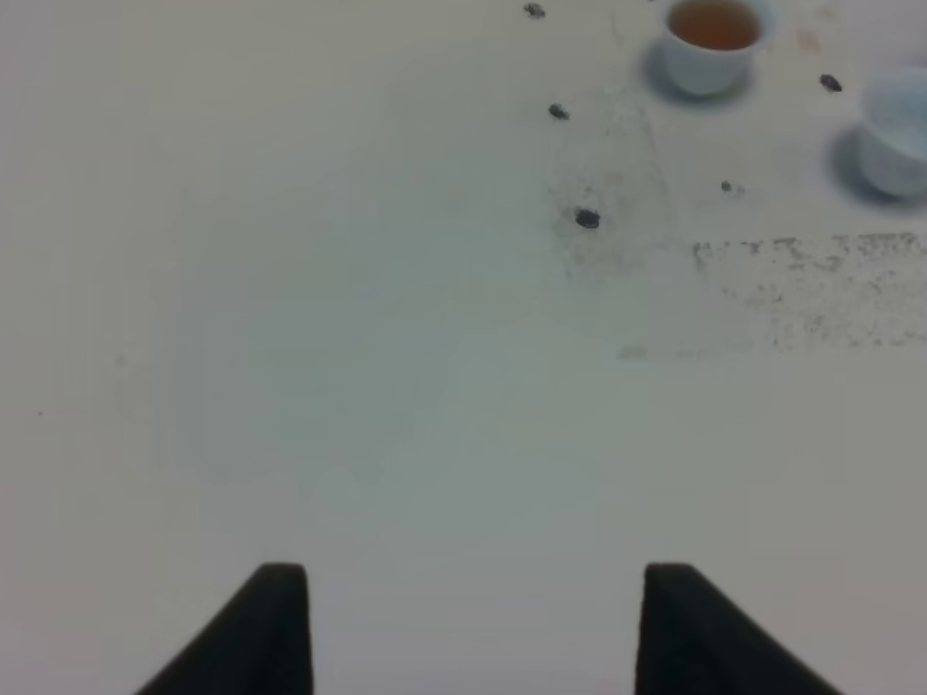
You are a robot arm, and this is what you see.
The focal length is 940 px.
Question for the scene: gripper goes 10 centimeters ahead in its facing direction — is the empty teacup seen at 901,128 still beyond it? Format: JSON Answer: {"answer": true}
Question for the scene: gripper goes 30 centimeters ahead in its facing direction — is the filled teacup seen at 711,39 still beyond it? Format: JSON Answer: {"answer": true}
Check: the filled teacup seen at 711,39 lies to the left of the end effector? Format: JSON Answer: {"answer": false}
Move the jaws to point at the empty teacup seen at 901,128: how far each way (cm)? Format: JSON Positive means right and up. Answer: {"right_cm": 20.6, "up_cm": 0.3}
